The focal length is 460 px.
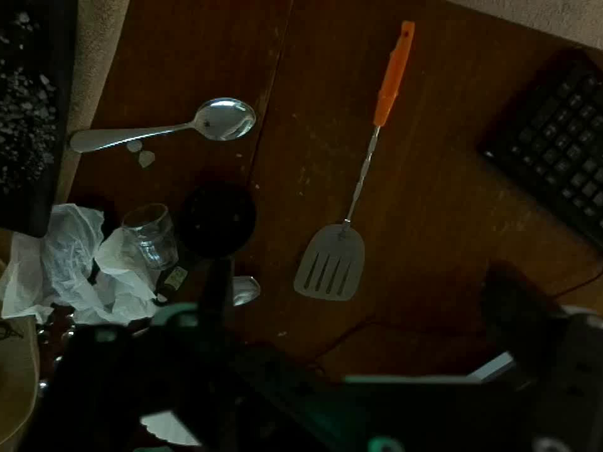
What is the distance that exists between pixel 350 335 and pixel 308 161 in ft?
0.769

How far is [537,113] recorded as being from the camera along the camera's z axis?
19.70 inches

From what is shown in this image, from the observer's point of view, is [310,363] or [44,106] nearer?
[44,106]

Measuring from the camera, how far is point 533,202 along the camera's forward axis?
0.556m

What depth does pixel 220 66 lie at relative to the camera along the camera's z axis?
46.8cm

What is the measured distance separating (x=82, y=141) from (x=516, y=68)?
1.517 feet

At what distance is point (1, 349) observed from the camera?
529 mm

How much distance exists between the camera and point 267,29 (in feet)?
1.514

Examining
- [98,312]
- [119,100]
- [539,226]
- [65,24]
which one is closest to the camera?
[65,24]

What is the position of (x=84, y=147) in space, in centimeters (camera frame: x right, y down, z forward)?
(-23.0, -8.4, 47.3)

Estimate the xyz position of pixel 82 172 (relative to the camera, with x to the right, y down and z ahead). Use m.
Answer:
(-0.238, -0.058, 0.485)

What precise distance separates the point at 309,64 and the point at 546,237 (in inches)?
13.77

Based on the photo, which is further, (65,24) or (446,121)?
(446,121)

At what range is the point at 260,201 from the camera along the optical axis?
1.707 feet

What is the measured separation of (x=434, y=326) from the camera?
60.2 centimetres

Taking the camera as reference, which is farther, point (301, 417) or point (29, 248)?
point (29, 248)

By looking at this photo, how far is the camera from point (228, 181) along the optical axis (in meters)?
0.508

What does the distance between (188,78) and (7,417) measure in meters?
0.460

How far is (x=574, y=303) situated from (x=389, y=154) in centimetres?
31.7

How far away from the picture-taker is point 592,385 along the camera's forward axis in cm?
9.0

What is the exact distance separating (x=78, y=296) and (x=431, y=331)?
1.416 ft

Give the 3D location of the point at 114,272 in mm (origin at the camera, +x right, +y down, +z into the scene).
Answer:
(-205, 51, 492)

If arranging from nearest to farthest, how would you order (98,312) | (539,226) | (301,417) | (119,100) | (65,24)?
(301,417) → (65,24) → (119,100) → (98,312) → (539,226)
